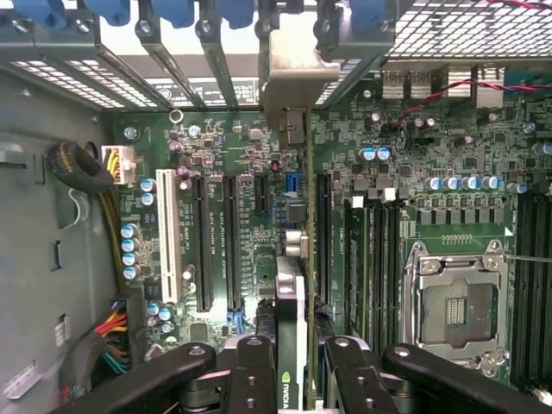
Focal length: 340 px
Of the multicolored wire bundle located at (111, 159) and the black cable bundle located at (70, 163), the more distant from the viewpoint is the multicolored wire bundle.
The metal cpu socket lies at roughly 24.0 cm from the camera.
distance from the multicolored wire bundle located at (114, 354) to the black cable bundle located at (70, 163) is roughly 11.3 cm
